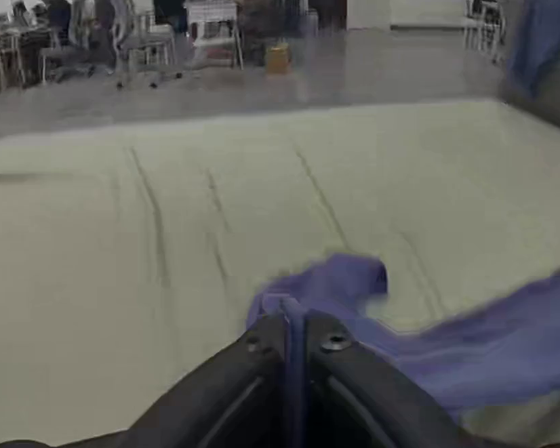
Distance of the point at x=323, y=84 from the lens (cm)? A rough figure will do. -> It's 343 centimetres away.
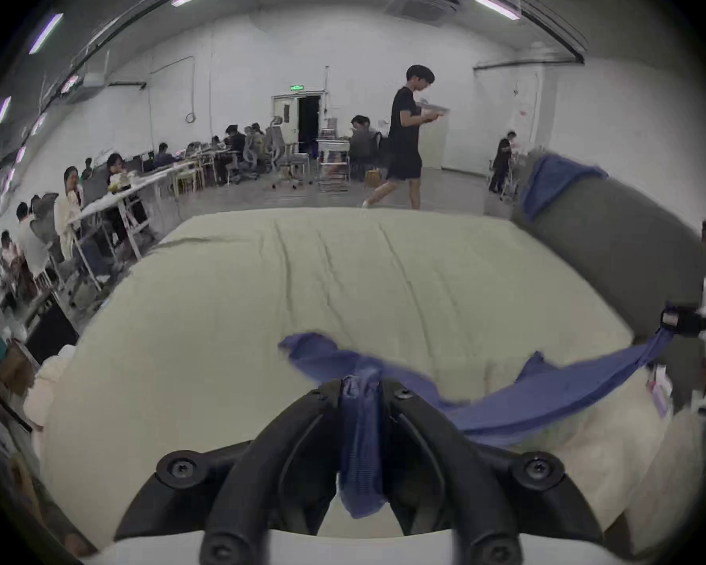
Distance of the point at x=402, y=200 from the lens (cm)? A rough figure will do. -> It's 314 centimetres away.
